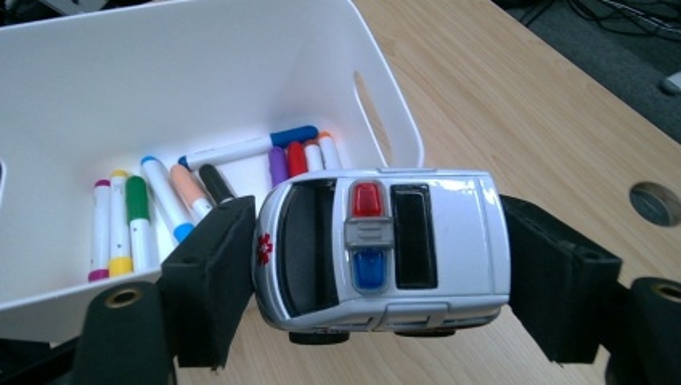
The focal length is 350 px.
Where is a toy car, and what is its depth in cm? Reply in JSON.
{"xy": [381, 241], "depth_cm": 7.5}
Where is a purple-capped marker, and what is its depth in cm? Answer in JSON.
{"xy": [277, 154], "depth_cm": 32.9}
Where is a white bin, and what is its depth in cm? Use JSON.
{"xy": [161, 79], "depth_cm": 27.3}
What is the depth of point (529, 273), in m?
0.079
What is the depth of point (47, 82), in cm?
24.2
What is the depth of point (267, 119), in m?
0.340
